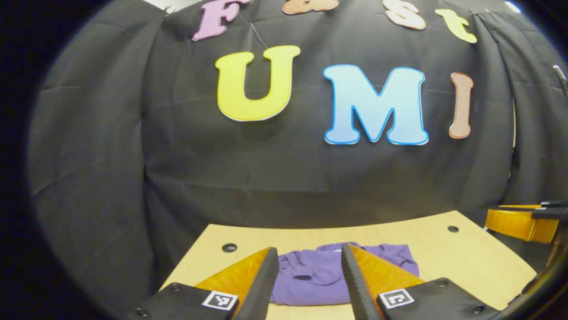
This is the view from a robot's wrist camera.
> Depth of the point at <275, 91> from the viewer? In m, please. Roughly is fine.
0.66 m.
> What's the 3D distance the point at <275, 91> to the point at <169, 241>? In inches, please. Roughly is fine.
43 in.
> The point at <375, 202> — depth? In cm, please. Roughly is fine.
67 cm.
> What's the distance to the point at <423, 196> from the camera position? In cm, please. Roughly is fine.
64 cm.
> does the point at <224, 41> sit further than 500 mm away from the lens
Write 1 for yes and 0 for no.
1
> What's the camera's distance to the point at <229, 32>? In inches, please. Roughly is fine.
26 in.
